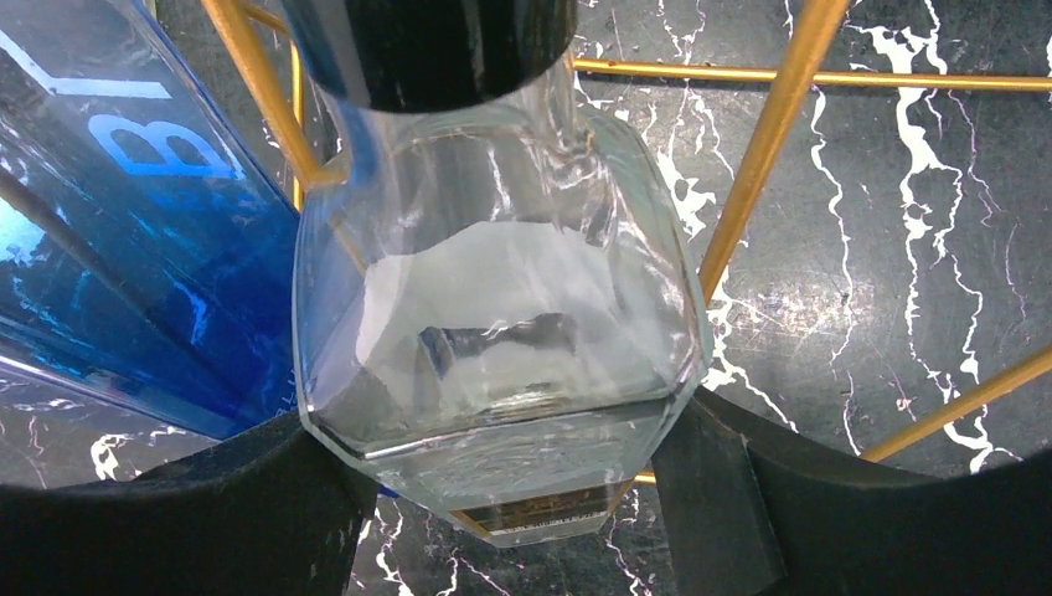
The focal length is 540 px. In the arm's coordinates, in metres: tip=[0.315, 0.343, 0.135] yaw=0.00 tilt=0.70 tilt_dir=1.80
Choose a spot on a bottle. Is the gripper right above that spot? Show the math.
Bottle: at (505, 342)
Going straight down, the gripper lands at: (498, 367)
Error right in the image: about 0.015 m
Error up in the image: about 0.025 m
Image right, in the arm's axes = (cos(yaw), sin(yaw)) = (cos(0.00), sin(0.00)) = (1.000, 0.000)
Image up, in the arm's axes = (-sin(yaw), cos(yaw)) = (0.000, 1.000)
Move = error right * image right + error up * image up = 0.015 * (1.000, 0.000) + 0.025 * (0.000, 1.000) = (0.015, 0.025) m
New position = tip + move = (0.315, 0.343) + (0.015, 0.025) = (0.330, 0.368) m
Distance to move = sqrt(0.015^2 + 0.025^2) = 0.029 m
Lined up (within 0.02 m)? 0.029 >= 0.02, so no
